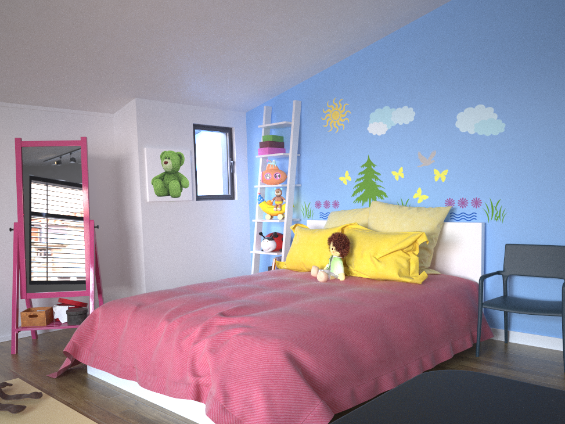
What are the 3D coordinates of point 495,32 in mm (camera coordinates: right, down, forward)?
(1394, -1176, 3439)

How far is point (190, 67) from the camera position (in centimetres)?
386

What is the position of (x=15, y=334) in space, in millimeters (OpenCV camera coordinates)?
(-1833, 839, 3500)

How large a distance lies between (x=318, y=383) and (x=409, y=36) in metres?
2.78

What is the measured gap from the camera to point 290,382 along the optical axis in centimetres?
197

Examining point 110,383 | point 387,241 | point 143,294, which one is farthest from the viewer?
point 387,241

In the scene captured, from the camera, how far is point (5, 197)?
3.83 m

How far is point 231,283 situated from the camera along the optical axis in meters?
3.38

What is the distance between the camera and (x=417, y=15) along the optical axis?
3.77 metres

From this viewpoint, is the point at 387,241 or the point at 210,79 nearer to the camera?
the point at 387,241

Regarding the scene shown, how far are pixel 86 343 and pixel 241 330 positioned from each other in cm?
112

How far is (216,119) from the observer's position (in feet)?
15.9

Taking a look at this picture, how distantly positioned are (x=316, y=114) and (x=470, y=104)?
136 centimetres

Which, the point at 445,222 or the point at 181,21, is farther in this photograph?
the point at 445,222

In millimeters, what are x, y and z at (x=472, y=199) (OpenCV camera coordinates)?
(1323, -85, 3571)

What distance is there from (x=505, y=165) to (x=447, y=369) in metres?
1.41

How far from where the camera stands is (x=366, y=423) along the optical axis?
1.95 ft

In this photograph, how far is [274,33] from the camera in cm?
361

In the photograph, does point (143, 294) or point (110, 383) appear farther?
point (143, 294)

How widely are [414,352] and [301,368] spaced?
2.73 feet

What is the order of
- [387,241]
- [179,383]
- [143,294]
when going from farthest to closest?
[387,241] > [143,294] > [179,383]

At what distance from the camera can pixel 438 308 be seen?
295 centimetres

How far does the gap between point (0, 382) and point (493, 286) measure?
3157 mm
